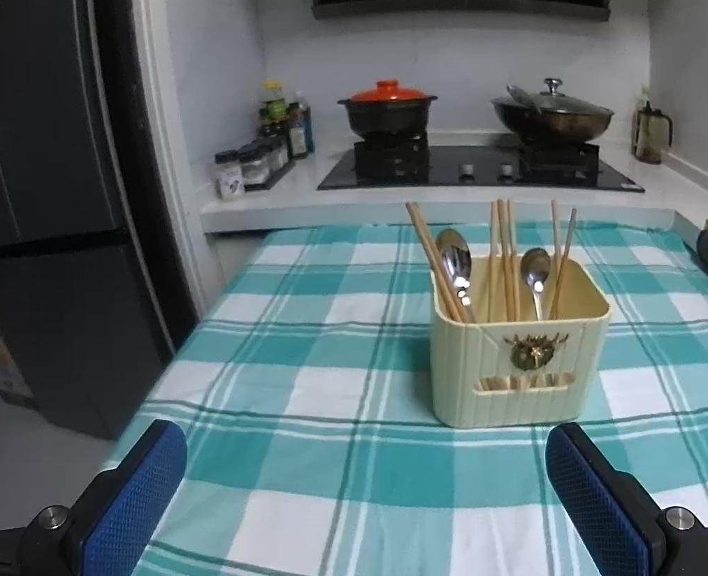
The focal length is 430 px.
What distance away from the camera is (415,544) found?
0.294 metres

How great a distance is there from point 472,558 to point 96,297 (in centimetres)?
106.6

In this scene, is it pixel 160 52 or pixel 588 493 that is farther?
pixel 160 52

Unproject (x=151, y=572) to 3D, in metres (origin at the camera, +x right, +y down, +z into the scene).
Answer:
(-0.171, 0.234, 0.273)

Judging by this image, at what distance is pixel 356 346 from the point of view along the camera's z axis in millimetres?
529

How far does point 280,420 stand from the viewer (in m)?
0.430

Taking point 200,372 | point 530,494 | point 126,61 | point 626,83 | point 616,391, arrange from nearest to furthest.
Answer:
point 530,494, point 616,391, point 200,372, point 126,61, point 626,83

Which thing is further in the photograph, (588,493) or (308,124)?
(308,124)

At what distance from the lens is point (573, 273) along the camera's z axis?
16.22 inches

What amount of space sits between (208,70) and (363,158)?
1.446ft

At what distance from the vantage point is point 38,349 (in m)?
1.170

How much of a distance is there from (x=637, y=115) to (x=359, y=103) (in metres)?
0.889

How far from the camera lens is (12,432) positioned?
1372 mm

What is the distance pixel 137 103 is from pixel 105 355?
2.390ft

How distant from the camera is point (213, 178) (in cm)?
95.2

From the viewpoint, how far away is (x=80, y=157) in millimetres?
810

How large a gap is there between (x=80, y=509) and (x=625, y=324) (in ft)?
1.996

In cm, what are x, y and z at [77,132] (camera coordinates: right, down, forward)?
(-62.1, -35.2, 78.0)

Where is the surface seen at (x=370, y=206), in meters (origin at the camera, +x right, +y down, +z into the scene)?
(0.031, -0.159, 0.838)

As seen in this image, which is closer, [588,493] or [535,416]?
[588,493]

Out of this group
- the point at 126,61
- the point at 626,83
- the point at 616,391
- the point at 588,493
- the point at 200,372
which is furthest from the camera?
the point at 626,83

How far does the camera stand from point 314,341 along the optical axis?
0.548 m

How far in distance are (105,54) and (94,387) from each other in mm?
997
